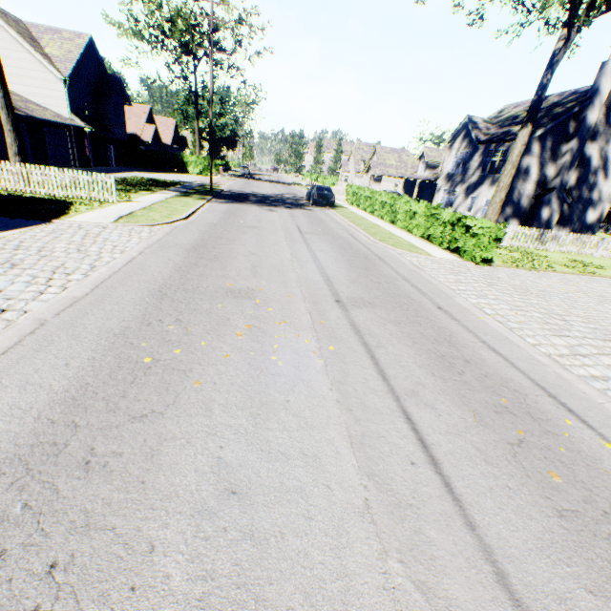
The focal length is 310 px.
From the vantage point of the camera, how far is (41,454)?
2.88 metres

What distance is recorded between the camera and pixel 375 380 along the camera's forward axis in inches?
183

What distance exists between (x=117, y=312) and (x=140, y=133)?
47.2m

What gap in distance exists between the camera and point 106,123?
3169cm

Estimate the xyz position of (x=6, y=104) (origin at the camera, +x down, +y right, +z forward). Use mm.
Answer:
(-9060, -13494, 13773)

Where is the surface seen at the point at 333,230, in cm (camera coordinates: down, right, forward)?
(-399, 150, 1627)

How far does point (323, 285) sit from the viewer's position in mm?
8180

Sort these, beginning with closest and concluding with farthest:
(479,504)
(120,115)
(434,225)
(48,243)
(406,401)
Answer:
(479,504) → (406,401) → (48,243) → (434,225) → (120,115)

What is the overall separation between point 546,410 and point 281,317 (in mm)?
4572

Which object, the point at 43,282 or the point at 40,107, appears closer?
the point at 43,282

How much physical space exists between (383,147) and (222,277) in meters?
52.7

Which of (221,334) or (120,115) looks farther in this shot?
(120,115)

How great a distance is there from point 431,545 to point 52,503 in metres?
3.19

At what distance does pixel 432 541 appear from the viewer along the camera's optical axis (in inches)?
104

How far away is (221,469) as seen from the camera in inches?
118

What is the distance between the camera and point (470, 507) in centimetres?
298

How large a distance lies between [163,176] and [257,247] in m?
28.4

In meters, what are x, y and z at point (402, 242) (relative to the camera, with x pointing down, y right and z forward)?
(-3.17, 4.84, 15.27)

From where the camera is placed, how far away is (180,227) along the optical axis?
39.5 feet

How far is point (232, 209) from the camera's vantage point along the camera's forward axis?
18.2 metres

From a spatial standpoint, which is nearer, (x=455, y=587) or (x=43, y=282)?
(x=455, y=587)

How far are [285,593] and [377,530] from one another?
92 cm

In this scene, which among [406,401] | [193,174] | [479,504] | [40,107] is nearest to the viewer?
[479,504]
